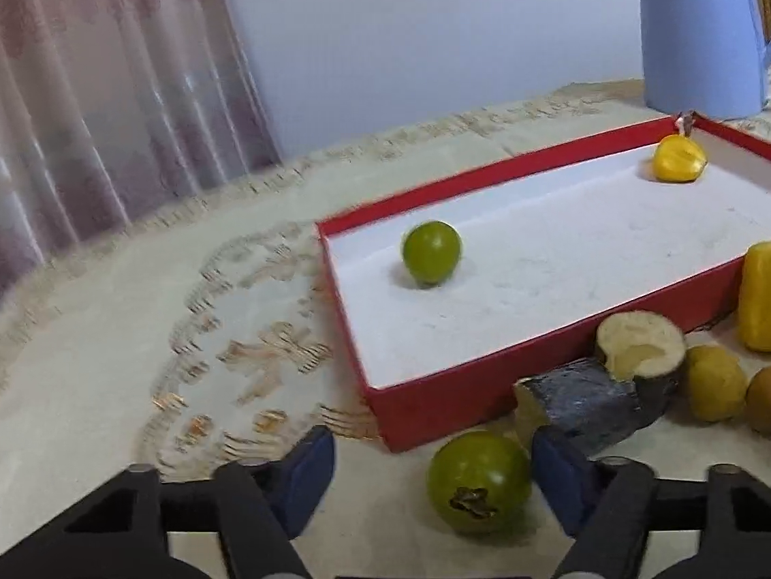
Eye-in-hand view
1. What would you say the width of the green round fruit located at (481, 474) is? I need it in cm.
The true width of the green round fruit located at (481, 474) is 3.4 cm.
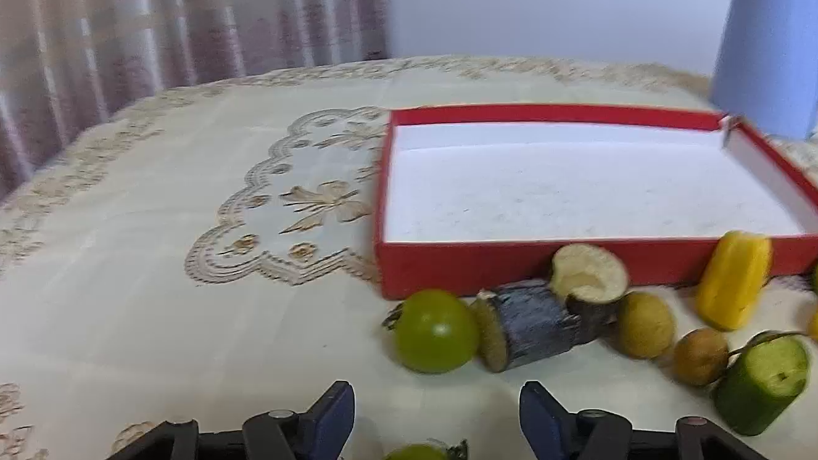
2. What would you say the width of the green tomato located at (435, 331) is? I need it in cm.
The true width of the green tomato located at (435, 331) is 3.3 cm.
